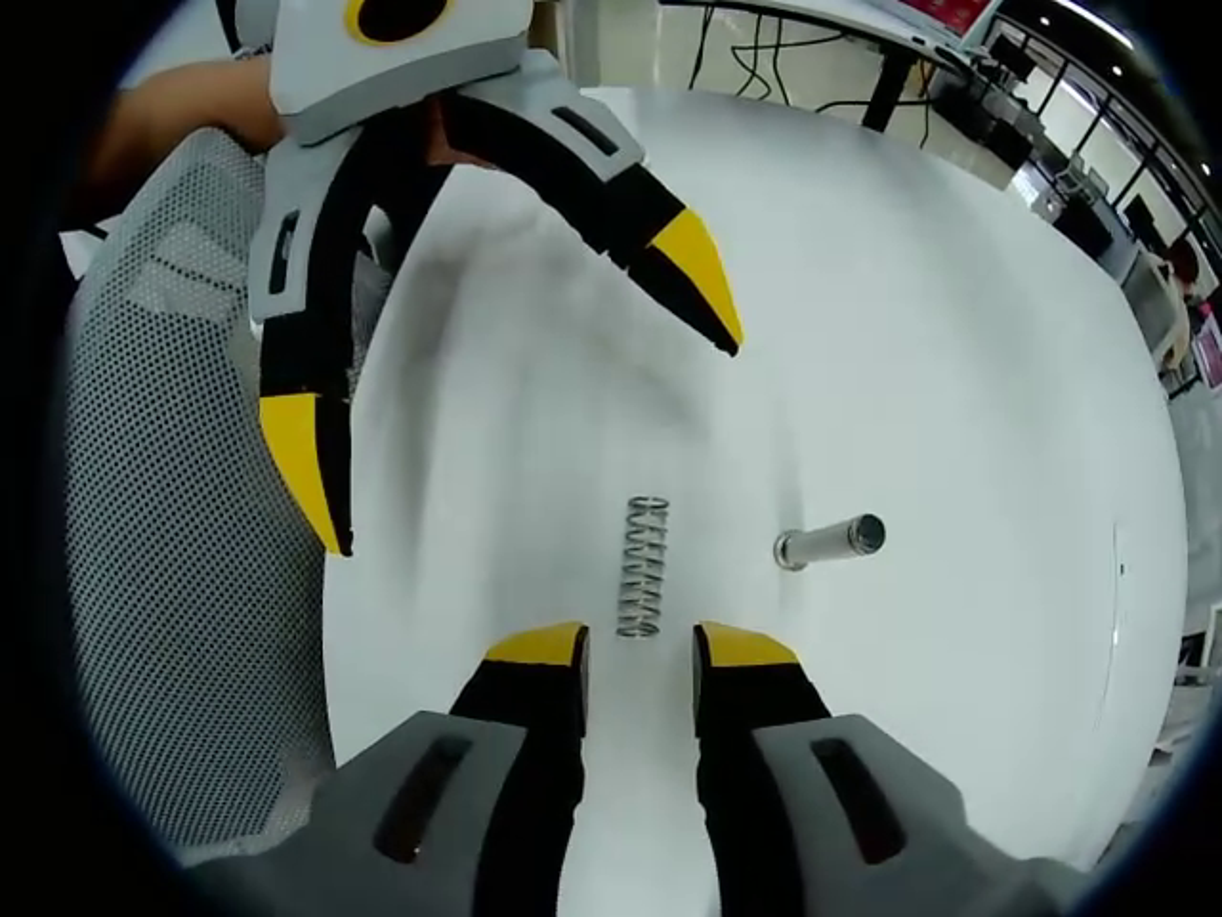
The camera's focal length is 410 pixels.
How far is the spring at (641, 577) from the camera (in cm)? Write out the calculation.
True size ≈ 5.2 cm
Endpoints: (636, 636), (650, 497)
Size in the image = √((650 − 636)² + (636 − 497)²) = 140 px
Depth = focal length × true size / size in the image = 410 × 5.2 / 140 = 15.2 cm
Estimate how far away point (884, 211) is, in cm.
22.3
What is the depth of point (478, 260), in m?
0.20
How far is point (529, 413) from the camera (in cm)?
16.6
